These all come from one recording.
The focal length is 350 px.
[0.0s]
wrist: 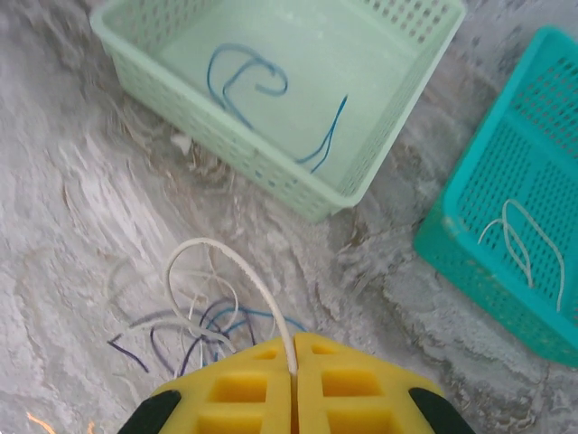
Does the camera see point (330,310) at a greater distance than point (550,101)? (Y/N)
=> N
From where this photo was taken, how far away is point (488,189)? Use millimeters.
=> 438mm
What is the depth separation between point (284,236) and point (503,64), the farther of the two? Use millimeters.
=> 174mm
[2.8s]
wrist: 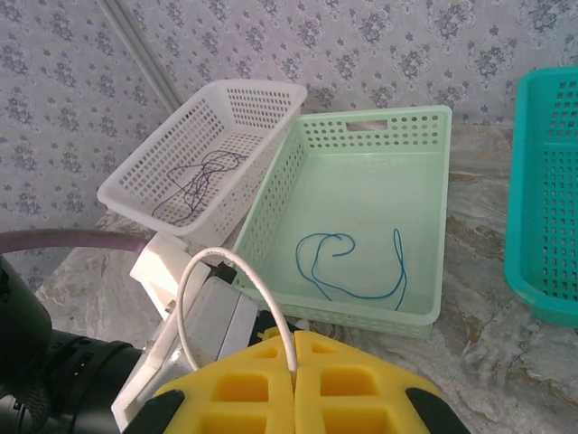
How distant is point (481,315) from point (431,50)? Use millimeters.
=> 399mm
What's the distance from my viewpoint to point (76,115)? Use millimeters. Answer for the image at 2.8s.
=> 730mm
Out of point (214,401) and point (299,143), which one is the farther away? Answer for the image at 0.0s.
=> Point (299,143)
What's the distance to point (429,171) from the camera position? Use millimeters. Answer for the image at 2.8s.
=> 547mm
